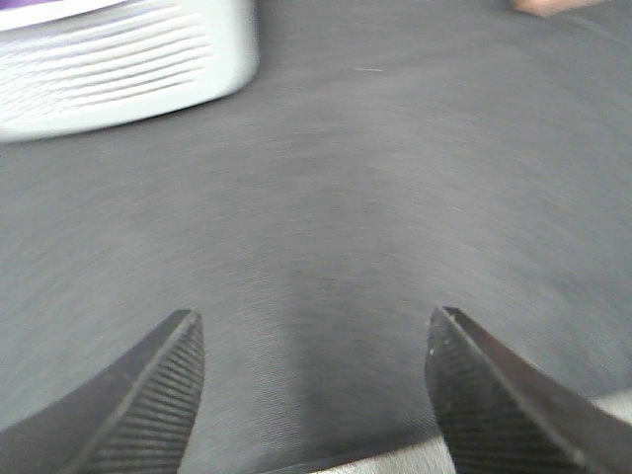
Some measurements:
closer one (the surface at x=326, y=404, the surface at x=192, y=82)	the surface at x=326, y=404
camera range to the surface at x=205, y=170	38.8 cm
the surface at x=383, y=126 z distance from camera	39.9 cm
depth reading for the surface at x=543, y=288	33.8 cm
depth to the surface at x=211, y=255	35.8 cm
the surface at x=551, y=444 z distance from camera	6.6 cm
